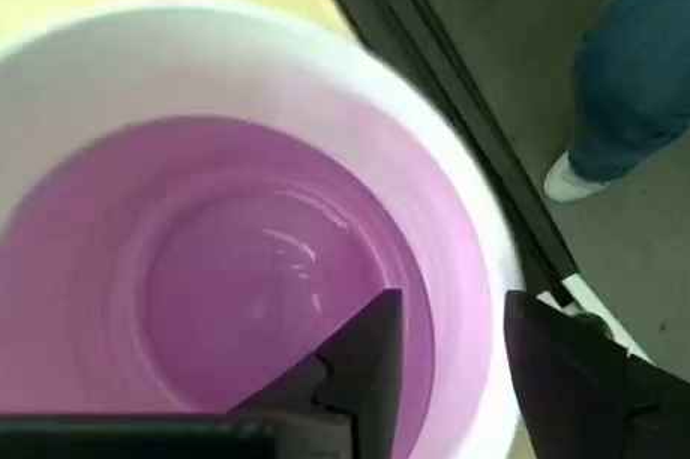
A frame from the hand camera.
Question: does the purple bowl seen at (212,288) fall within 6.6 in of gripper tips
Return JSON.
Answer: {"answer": true}

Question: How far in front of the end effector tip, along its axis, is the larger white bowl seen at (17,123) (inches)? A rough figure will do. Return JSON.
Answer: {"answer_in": 1}

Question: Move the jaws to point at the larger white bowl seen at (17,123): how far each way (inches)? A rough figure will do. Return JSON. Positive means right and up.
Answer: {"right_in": -4, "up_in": 2}

